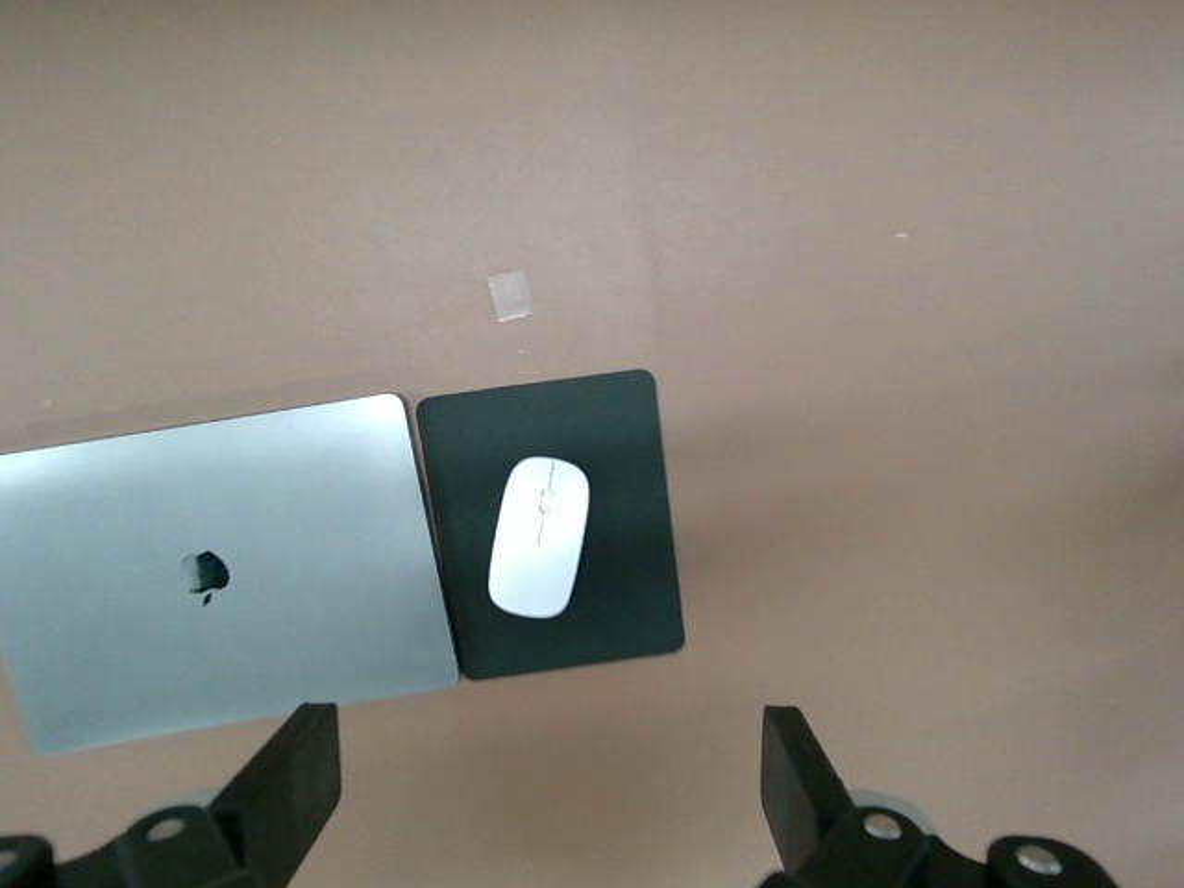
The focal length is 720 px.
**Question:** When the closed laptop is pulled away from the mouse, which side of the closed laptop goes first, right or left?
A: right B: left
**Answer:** B

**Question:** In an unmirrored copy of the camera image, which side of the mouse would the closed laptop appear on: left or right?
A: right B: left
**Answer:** B

